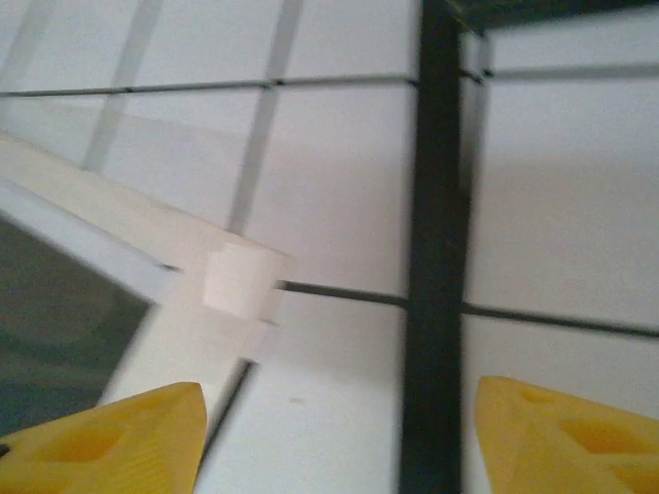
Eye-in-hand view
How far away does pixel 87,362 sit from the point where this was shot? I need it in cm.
18.3 centimetres

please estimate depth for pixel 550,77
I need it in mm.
162 millimetres

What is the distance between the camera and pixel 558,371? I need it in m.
0.132 metres

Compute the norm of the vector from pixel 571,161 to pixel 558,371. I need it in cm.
7.7 centimetres

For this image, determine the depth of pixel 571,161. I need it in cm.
15.0 centimetres

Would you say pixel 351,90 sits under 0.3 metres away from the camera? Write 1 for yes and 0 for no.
1

